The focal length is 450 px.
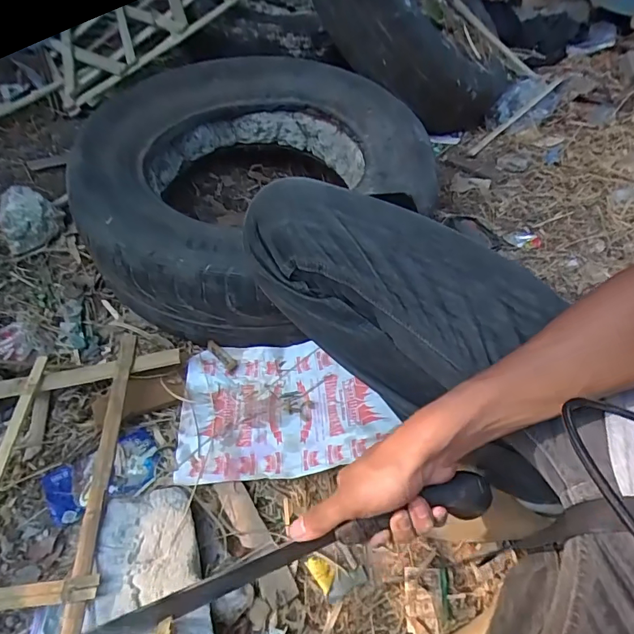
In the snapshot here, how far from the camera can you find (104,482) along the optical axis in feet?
1.689

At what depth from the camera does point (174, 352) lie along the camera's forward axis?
2.102 feet

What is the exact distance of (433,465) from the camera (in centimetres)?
34.3

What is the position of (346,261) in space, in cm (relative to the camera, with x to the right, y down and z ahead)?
(2.6, -4.8, 38.9)

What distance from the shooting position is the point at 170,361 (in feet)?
2.102

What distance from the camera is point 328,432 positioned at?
1.990 feet

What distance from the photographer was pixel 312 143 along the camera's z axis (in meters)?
0.931

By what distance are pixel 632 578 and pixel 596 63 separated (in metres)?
1.508

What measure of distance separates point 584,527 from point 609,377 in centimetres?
11.6

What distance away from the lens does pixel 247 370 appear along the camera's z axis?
683 millimetres

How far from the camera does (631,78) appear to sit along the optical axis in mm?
1250

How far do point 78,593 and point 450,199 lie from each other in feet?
3.009

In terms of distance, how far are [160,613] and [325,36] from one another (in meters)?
1.202

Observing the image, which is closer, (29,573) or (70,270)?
(29,573)

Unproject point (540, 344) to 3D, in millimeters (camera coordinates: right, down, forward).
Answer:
(167, 20, 336)

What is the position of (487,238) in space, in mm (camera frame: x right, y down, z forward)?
(325, -151, 862)

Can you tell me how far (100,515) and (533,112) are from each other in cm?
129.4

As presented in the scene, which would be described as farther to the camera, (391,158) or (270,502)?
(391,158)

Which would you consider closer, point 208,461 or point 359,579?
point 359,579

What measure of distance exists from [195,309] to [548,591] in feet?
1.659

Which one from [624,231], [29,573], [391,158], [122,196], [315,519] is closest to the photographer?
[315,519]

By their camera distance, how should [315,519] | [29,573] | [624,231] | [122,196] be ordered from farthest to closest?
[624,231] > [122,196] > [29,573] > [315,519]

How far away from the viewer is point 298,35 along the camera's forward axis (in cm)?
111.7
